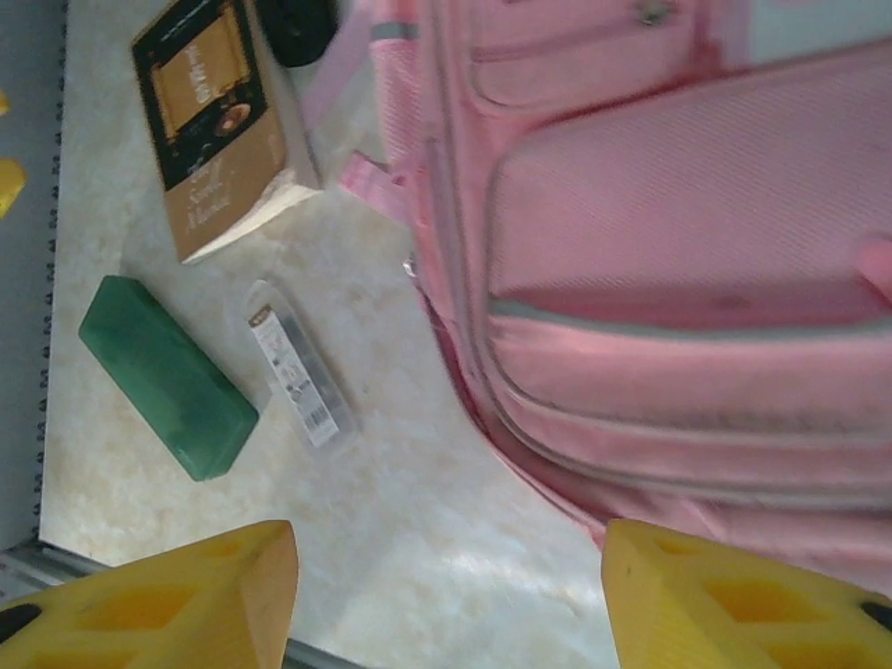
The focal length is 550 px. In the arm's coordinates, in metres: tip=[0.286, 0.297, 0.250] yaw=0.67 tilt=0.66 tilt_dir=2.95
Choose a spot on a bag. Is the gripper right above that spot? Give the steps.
Bag: at (669, 251)
Going straight down, the gripper lands at: (621, 427)
Error right in the image ≈ 0.023 m
Error up in the image ≈ 0.080 m
Image right, in the arm's axes = (cos(yaw), sin(yaw)) = (cos(0.67), sin(0.67)) = (0.784, 0.621)
Image up, in the arm's axes = (-sin(yaw), cos(yaw)) = (-0.621, 0.784)
Move = error right × image right + error up × image up = 0.023 × (0.784, 0.621) + 0.080 × (-0.621, 0.784) = (-0.032, 0.077) m
New position = tip + move = (0.286, 0.297) + (-0.032, 0.077) = (0.254, 0.374) m
Length of the move = √((-0.032)² + 0.077²) = 0.083 m
Lined up (within 0.02 m)? 0.083 ≥ 0.02, so no
